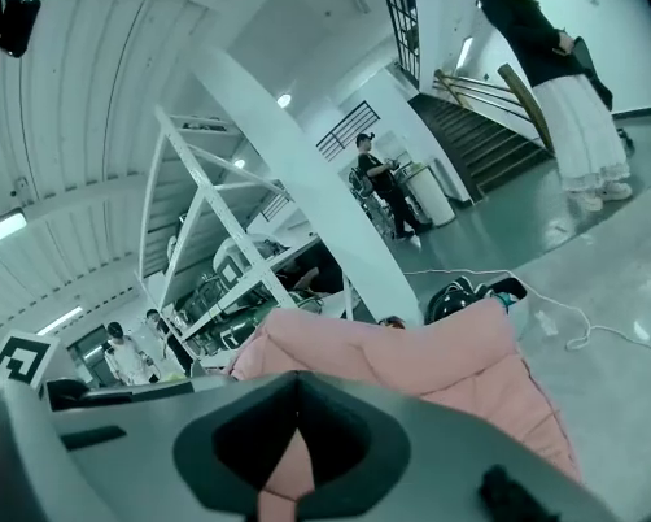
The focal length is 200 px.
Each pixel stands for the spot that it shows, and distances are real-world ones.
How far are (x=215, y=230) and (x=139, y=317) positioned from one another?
477.2cm

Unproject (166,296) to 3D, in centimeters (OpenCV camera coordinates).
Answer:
(-146.6, 31.9, 144.2)

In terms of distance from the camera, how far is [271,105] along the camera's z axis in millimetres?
1005

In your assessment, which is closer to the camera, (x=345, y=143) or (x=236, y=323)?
(x=236, y=323)

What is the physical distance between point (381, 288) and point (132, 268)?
13.756 ft

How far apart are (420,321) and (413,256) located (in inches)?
43.88

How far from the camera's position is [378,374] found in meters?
0.527

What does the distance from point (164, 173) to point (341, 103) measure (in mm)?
6869

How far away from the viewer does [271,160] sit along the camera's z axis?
3.369 feet

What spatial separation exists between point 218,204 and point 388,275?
0.968m

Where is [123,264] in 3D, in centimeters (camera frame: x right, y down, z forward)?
(-367.2, -0.3, 248.8)

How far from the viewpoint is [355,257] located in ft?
3.618

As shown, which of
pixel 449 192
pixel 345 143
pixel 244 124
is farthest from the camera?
pixel 345 143

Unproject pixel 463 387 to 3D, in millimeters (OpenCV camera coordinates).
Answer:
(386, 330, 423)

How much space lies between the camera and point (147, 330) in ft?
11.110

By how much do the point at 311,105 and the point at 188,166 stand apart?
721.4 cm

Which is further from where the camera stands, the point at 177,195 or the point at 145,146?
the point at 145,146

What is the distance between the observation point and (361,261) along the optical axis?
110.9 cm

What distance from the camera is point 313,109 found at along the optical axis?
5931mm

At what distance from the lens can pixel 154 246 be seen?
139.9 centimetres

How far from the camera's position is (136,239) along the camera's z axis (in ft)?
8.173

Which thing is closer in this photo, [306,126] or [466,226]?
[466,226]

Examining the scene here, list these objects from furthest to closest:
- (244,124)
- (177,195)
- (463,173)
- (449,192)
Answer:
1. (449,192)
2. (463,173)
3. (177,195)
4. (244,124)
